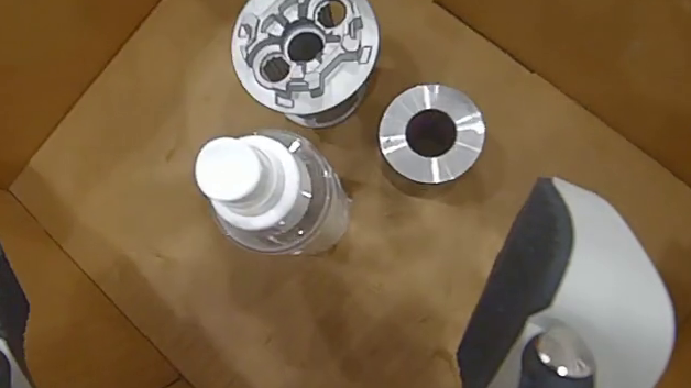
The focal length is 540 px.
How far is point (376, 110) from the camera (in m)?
0.262
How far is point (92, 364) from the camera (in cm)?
23.1
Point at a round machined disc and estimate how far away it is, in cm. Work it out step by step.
Pixel: (429, 129)
Endpoints: (395, 170), (468, 97)
Size in pixels = sqrt((468 - 395)**2 + (170 - 97)**2) = 103 px
Actual size ~ 4.2 cm
Depth = focal length * actual size / size in pixels = 540 * 4.2 / 103 = 22.0 cm
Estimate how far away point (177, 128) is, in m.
0.282
